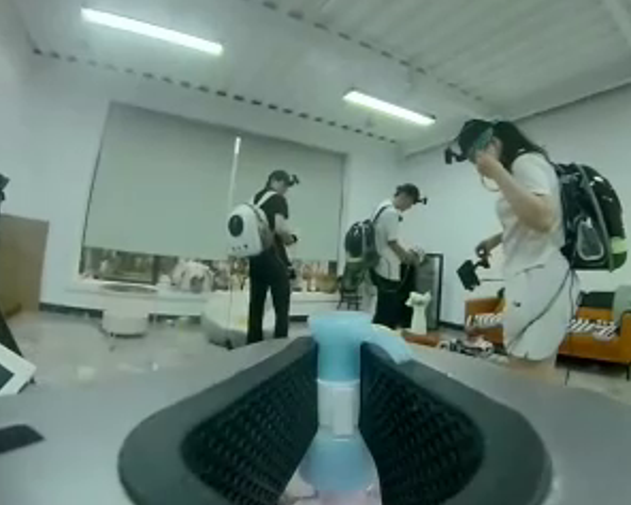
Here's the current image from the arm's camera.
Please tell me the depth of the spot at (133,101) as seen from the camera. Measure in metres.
approximately 3.414 metres
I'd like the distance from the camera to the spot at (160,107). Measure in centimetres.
approximately 357.0 centimetres
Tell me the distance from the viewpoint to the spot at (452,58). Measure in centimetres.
approximately 254.8 centimetres
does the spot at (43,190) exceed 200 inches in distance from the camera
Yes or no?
no
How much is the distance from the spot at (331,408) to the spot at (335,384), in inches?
approximately 0.4 inches
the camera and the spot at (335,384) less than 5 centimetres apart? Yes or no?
no
